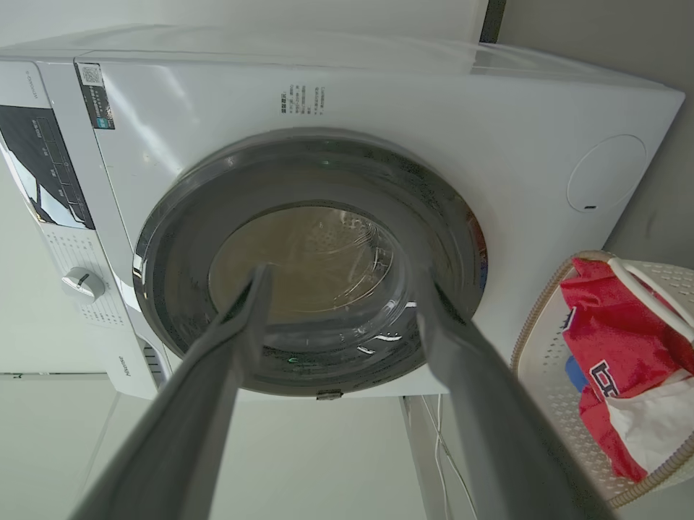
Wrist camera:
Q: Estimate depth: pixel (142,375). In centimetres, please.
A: The depth is 62.7 cm.
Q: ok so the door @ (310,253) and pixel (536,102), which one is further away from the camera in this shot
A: the door @ (310,253)
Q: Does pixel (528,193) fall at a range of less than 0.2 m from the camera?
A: nope
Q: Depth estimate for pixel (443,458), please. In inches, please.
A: Depth: 50.9 in.
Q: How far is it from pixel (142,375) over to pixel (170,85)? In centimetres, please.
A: I get 50.8 cm.
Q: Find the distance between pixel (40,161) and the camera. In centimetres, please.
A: That's 40.1 cm.
